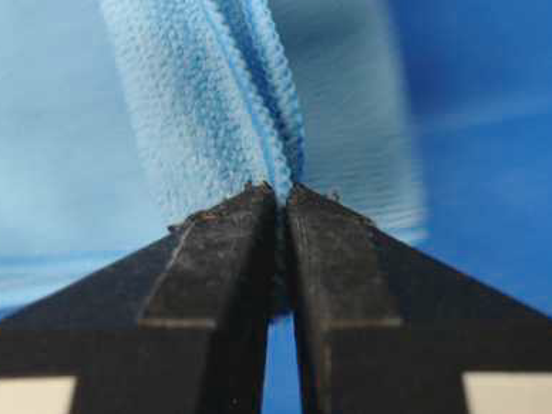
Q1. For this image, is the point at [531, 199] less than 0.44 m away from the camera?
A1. Yes.

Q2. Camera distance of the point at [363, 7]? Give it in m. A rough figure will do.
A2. It's 0.26 m away.

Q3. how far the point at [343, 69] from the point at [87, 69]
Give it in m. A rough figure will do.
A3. The distance is about 0.07 m.

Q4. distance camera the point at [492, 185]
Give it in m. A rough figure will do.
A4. Looks like 0.26 m.

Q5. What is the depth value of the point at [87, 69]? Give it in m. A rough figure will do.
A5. 0.25 m.

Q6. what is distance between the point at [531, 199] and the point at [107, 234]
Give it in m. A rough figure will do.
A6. That's roughly 0.12 m.

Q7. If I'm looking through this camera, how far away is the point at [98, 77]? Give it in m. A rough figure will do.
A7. Roughly 0.25 m from the viewpoint.

